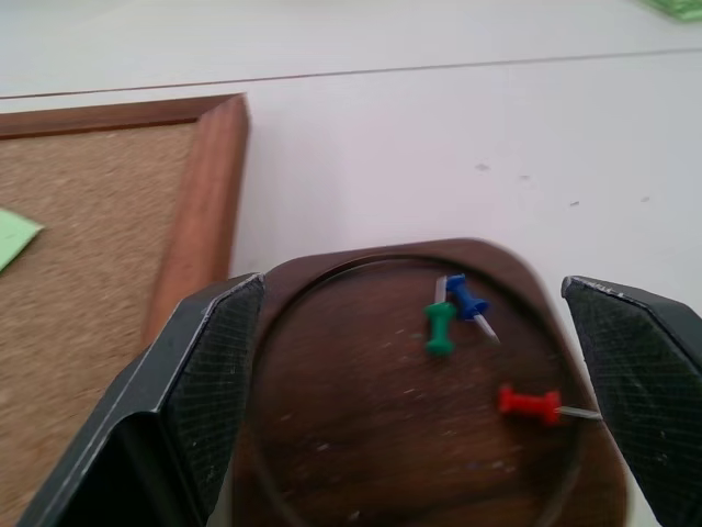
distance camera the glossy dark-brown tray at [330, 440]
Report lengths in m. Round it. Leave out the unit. 0.11
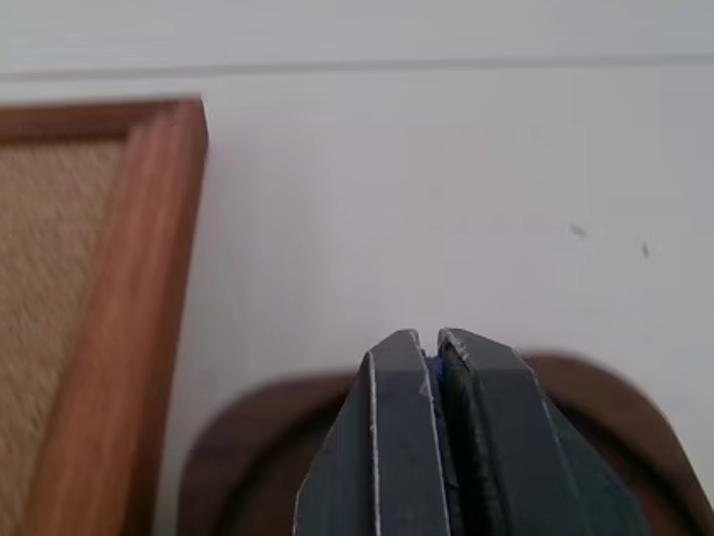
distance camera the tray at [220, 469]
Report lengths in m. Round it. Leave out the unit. 0.12
